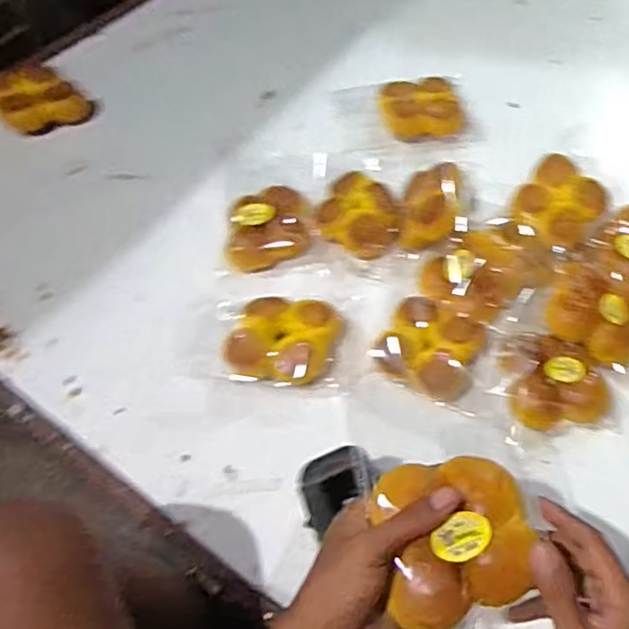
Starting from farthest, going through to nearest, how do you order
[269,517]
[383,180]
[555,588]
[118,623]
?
[383,180]
[269,517]
[118,623]
[555,588]

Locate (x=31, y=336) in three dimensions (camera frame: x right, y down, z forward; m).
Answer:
(-0.307, 0.028, 0.817)

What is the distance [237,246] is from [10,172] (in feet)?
1.130

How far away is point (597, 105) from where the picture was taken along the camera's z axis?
2.913ft

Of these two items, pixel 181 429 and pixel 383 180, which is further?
pixel 383 180

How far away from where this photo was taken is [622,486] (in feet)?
1.991

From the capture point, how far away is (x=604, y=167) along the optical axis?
0.824 metres

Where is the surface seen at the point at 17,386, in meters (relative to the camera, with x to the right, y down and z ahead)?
(-0.311, 0.083, 0.787)

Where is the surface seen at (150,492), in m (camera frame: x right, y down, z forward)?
(-0.159, 0.189, 0.702)

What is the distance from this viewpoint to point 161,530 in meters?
0.660

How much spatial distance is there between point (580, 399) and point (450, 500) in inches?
12.82

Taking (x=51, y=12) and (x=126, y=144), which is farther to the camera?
(x=51, y=12)

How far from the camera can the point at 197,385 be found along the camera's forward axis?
0.752 metres

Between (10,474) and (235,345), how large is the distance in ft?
1.527

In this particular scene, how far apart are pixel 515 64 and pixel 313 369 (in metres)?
0.620

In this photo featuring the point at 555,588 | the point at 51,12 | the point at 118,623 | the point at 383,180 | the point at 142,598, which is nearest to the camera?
the point at 555,588

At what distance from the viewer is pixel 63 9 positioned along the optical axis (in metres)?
1.485

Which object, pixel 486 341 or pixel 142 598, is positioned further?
pixel 486 341

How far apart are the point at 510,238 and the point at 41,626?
1.890 feet

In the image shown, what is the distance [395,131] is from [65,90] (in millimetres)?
478

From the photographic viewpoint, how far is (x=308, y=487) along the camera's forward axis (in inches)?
22.77

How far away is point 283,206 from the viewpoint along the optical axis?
0.824 m

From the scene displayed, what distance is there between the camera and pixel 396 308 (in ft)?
2.393
